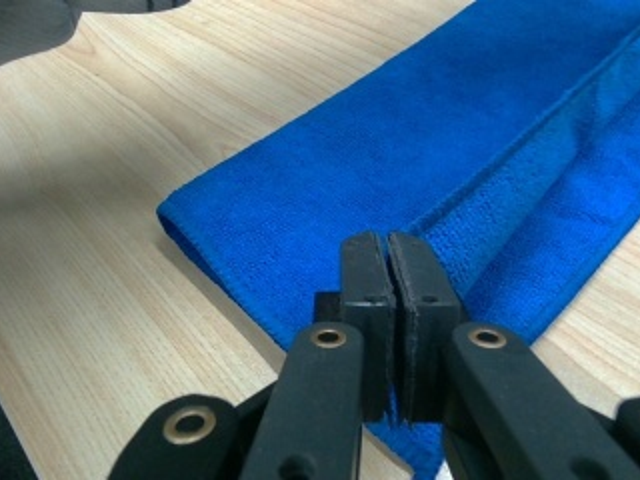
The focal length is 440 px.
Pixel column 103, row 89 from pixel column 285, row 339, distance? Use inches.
8.2
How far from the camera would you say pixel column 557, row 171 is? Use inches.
6.7
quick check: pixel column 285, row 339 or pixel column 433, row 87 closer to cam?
pixel column 285, row 339
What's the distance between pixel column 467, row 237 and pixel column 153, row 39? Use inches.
10.4
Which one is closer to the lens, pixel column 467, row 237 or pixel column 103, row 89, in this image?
pixel column 467, row 237
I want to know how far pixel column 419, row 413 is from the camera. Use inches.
3.0
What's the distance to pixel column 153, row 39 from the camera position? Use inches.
11.6
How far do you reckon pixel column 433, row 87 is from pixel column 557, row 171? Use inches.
3.4
